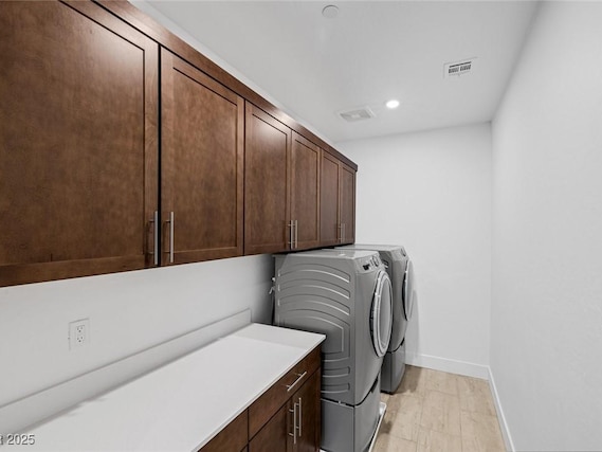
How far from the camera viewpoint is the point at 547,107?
4.41 feet

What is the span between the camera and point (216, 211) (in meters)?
1.46

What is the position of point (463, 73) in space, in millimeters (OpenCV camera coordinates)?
(1185, -1106, 2090)

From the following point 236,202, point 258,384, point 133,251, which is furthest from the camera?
point 236,202

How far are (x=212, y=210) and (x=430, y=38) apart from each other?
161 centimetres

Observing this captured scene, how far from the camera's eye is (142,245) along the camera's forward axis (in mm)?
1123

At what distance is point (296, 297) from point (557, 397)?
4.72 ft

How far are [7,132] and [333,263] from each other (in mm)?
1612

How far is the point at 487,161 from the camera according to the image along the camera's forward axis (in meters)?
3.05

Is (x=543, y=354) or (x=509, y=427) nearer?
(x=543, y=354)

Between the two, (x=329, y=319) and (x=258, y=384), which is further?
(x=329, y=319)

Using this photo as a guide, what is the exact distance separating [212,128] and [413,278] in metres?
2.85

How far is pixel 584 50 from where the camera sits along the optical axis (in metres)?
1.00

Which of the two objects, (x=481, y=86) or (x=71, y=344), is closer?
(x=71, y=344)

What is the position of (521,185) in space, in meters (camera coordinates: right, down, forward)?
(1.38, -0.25, 1.78)

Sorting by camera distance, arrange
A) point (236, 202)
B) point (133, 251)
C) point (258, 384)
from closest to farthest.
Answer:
point (133, 251) → point (258, 384) → point (236, 202)

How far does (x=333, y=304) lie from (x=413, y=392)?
168 cm

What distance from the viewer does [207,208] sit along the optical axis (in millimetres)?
1405

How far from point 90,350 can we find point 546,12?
2.56 m

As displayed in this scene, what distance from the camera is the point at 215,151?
1.44 m

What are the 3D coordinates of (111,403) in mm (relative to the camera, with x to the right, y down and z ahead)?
(-751, 707, 1204)

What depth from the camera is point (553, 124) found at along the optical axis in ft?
4.16

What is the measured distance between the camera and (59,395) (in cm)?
117
